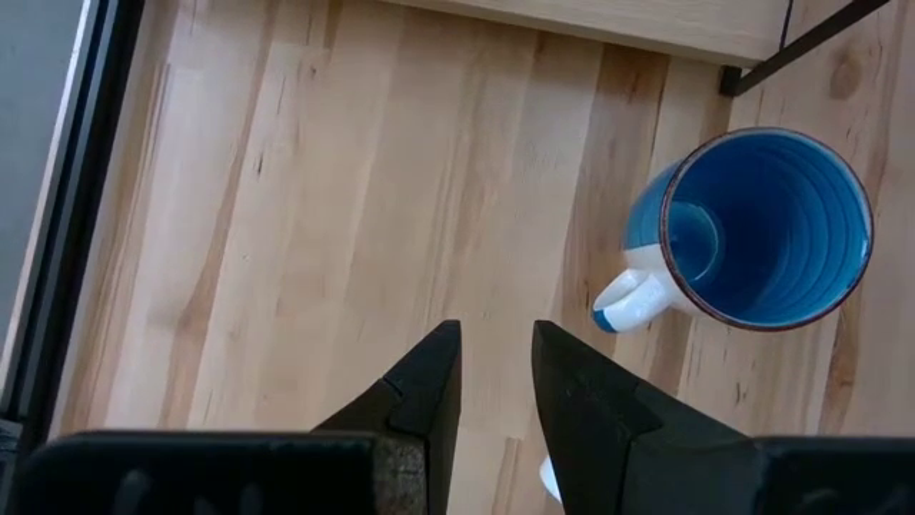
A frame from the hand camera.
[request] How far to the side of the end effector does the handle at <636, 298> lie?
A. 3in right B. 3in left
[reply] A
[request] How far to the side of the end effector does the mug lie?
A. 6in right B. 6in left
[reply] A
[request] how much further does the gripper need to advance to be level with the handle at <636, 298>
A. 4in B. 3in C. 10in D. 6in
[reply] A
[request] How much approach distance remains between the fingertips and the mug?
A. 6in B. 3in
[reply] A
